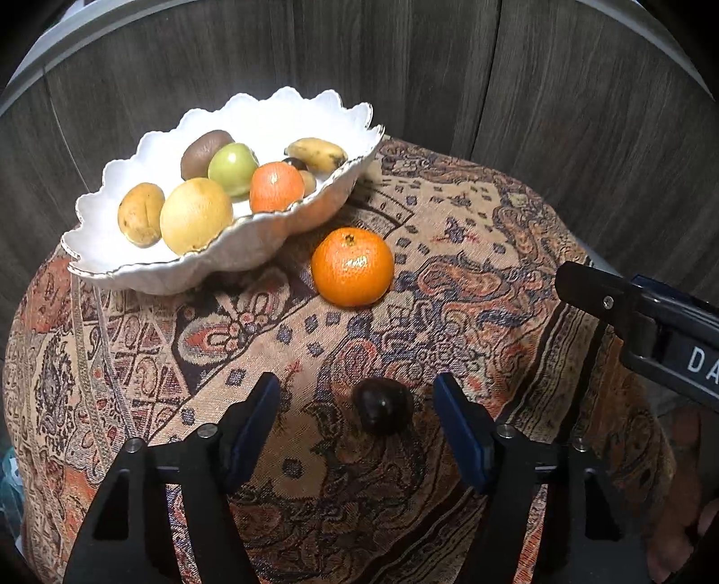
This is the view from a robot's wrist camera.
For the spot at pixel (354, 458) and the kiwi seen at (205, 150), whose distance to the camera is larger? the kiwi seen at (205, 150)
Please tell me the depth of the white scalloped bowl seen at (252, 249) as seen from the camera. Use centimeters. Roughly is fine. around 13 cm
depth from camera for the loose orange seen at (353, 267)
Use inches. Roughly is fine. around 6 in
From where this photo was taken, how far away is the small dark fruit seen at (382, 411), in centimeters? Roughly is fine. around 11 cm
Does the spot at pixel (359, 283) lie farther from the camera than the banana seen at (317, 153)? no
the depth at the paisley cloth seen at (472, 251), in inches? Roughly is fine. around 7 in
